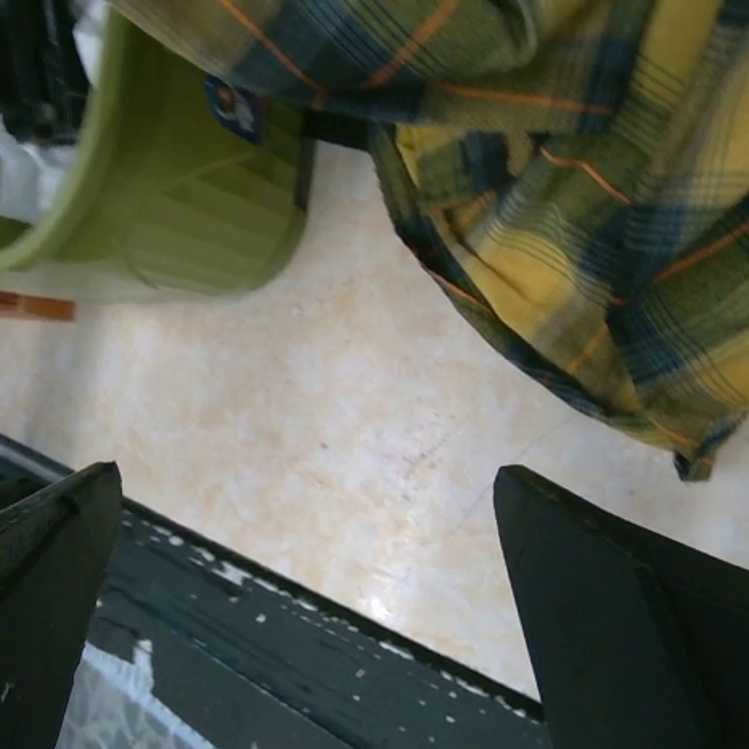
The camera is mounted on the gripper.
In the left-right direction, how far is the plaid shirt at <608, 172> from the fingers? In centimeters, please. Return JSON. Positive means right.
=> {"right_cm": 12.2}
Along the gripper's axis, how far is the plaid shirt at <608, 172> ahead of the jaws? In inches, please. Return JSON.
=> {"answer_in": 6.1}
